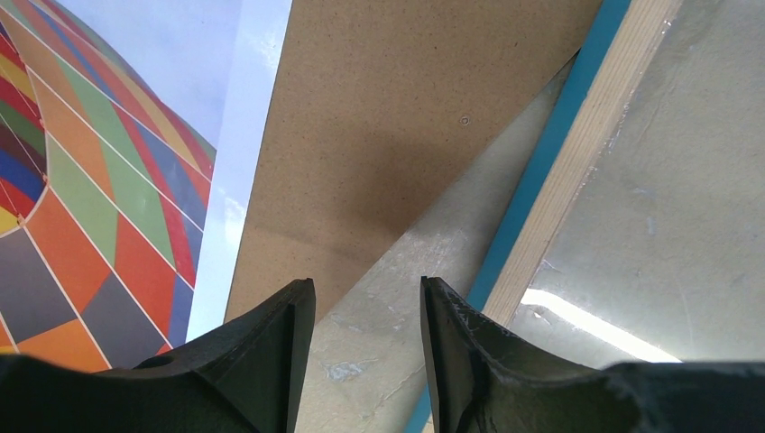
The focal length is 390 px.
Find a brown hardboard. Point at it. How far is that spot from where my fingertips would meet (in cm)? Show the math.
Where the fingertips would meet: pixel (367, 286), depth ≈ 14.8 cm
Brown hardboard: pixel (410, 76), depth ≈ 14.3 cm
Ahead = object depth − fingertip depth = 14.3 − 14.8 = -0.5 cm
Right of the fingertips ≈ 1.6 cm
Down from the fingertips ≈ -7.8 cm
Straight-line distance = √(ahead² + right² + down²) = √((-0.5)² + 1.6² + (-7.8)²) = 8.0 cm
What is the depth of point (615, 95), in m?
0.12
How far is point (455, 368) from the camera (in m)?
0.09
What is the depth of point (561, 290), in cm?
18.1
